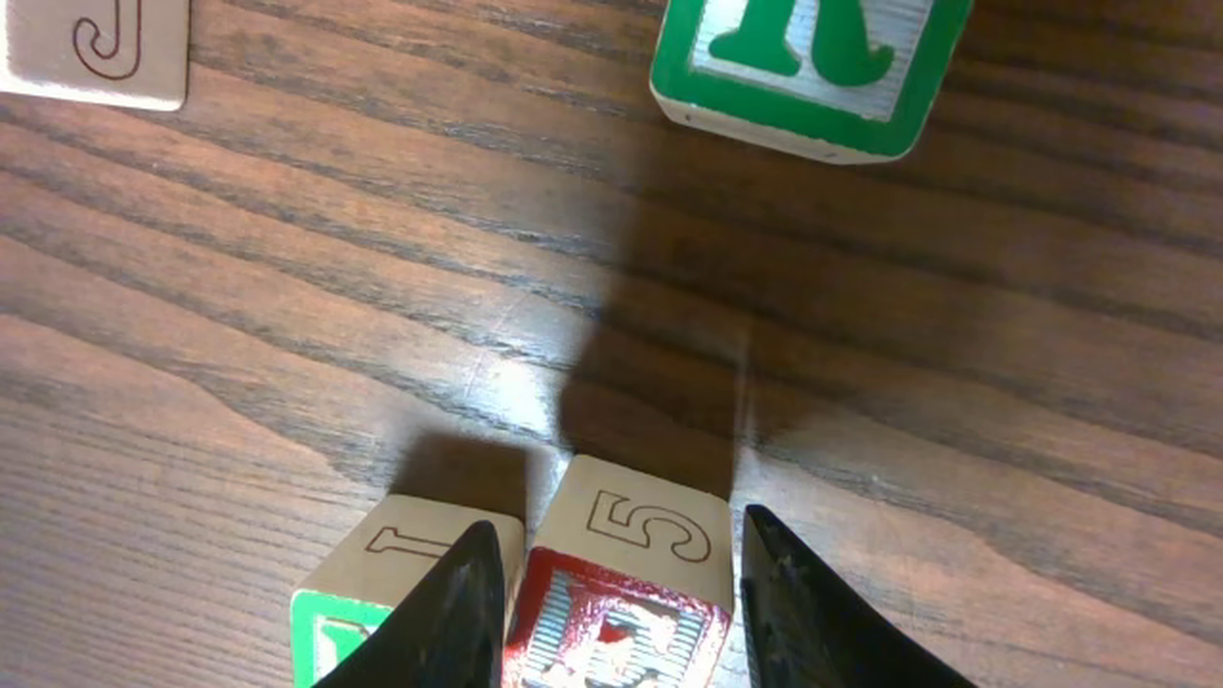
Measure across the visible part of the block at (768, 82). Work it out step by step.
True size ~ 3.0 cm
Edges: (652, 82), (941, 82)
Size in the image = 941 - 652 = 289 px
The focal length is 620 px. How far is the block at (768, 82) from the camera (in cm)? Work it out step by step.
Distance from the camera = focal length * true size / size in the image = 620 * 3.0 / 289 = 6.4 cm
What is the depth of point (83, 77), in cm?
9.1
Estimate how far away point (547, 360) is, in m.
0.112
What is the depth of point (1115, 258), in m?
0.093
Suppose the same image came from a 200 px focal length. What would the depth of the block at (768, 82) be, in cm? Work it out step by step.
Distance from the camera = focal length * true size / size in the image = 200 * 3.0 / 289 = 2.1 cm
